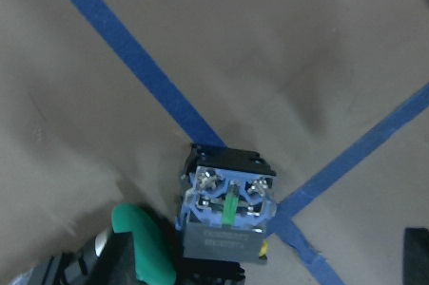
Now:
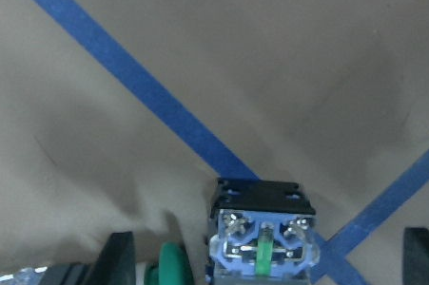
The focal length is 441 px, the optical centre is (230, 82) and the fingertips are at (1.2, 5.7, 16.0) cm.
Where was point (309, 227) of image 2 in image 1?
[268, 187]
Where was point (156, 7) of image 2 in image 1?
out of view
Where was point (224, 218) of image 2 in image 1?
[199, 174]
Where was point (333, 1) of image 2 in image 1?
[304, 1]
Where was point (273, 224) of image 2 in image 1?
[240, 182]
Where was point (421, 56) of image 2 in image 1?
[369, 54]
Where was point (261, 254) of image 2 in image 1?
[227, 206]
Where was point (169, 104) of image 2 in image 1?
[155, 75]
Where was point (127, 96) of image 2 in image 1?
[119, 64]
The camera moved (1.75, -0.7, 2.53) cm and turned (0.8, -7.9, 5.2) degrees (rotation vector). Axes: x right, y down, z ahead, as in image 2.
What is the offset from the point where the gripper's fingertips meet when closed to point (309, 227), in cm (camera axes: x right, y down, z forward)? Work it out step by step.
Same point in image 1: (268, 187)
Lens distortion: small
Without the rotation = (268, 187) rotated by (-0.8, 7.9, -5.2) degrees = (341, 189)
Disparity in y = 189 − 227 = -38 px
Pixels from centre = 189 − 82 = 107 px
Depth = (focal length × move down − pixels from centre × move ahead) / disparity = (441 × (-0.7) − 107 × 2.53) / (-38) = (-308.7 − 270.71) / (-38) = -579.41 / (-38) = 15.2 cm
Right of the camera = (x − centre x) × depth / focal length = (309 − 230) × 15.2 / 441 = 2.7 cm
Down from the camera = (y − centre y) × depth / focal length = (227 − 82) × 15.2 / 441 = 5.0 cm
From the fingertips = (right, down, depth) − fingertips = (2.7, 5.0, 15.2) − (1.2, 5.7, 16.0) = (1.5, -0.7, -0.8) cm
Would closing now pinch that exact spot? yes
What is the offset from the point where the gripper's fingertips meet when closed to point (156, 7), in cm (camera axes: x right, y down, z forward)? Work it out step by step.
Same point in image 1: out of view, so can't triangulate
Depth by eye ≈ 16.0 cm
Right of the camera = (x − centre x) × depth / focal length = (156 − 230) × 16.0 / 441 = -2.7 cm
Down from the camera = (y − centre y) × depth / focal length = (7 − 82) × 16.0 / 441 = -2.7 cm
From the fingertips = (right, down, depth) − fingertips = (-2.7, -2.7, 16.0) − (1.2, 5.7, 16.0) = (-3.9, -8.4, 0.0) cm
Would closing now pinch that exact spot? no
